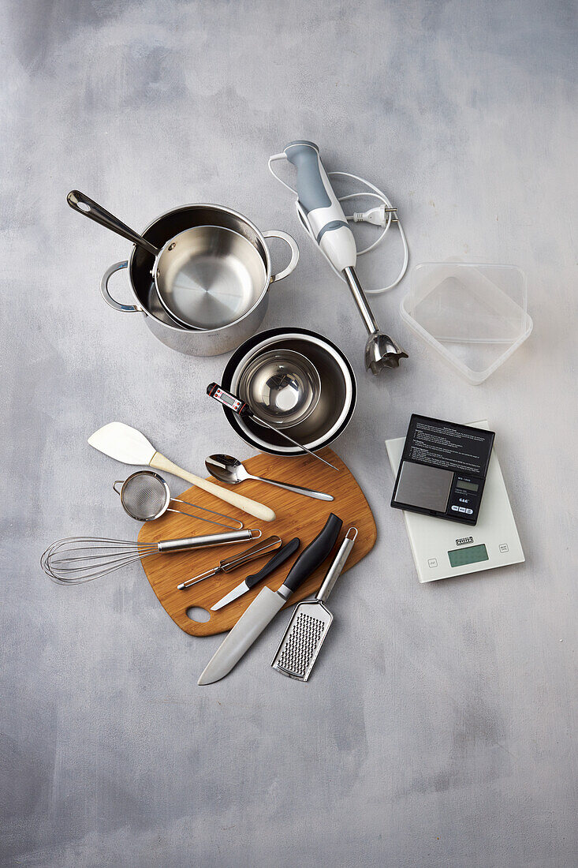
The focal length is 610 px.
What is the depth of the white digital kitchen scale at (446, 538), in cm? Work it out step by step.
Opposite edges: (401, 437), (437, 581)
True size across the view: about 24.3 cm
Size in pixels = sqrt((437 - 401)^2 + (581 - 437)^2) = 148 px
Depth = focal length * true size / size in pixels = 610 * 24.3 / 148 = 100.2 cm
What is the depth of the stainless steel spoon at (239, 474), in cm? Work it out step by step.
Opposite edges: (211, 455), (329, 501)
True size across the view: about 21.1 cm
Size in pixels = sqrt((329 - 211)^2 + (501 - 455)^2) = 127 px
Depth = focal length * true size / size in pixels = 610 * 21.1 / 127 = 101.3 cm
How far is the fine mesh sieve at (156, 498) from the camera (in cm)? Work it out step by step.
Opposite edges: (127, 514), (242, 523)
True size across the view: about 19.3 cm
Size in pixels = sqrt((242 - 127)^2 + (523 - 514)^2) = 115 px
Depth = focal length * true size / size in pixels = 610 * 19.3 / 115 = 102.4 cm
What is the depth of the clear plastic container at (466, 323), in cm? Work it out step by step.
Opposite edges: (403, 320), (532, 320)
True size across the view: about 22.9 cm
Size in pixels = 532 - 403 = 129 px
Depth = focal length * true size / size in pixels = 610 * 22.9 / 129 = 108.3 cm
